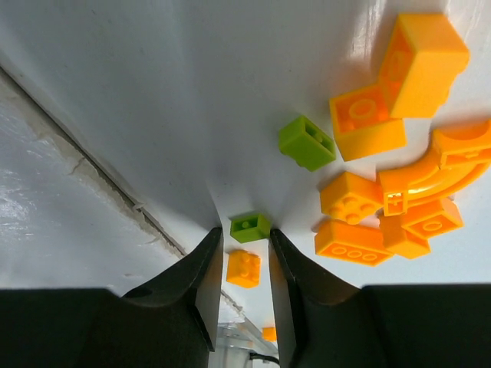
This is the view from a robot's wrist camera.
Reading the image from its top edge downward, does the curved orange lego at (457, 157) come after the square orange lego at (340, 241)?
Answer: No
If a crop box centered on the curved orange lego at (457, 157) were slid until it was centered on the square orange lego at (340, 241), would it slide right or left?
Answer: Left
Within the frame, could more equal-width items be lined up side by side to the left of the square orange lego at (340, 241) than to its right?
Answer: Yes
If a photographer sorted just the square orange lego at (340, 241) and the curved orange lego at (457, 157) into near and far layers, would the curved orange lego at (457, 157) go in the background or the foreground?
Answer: The foreground
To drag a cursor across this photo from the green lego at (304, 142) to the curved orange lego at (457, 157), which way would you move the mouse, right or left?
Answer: Right
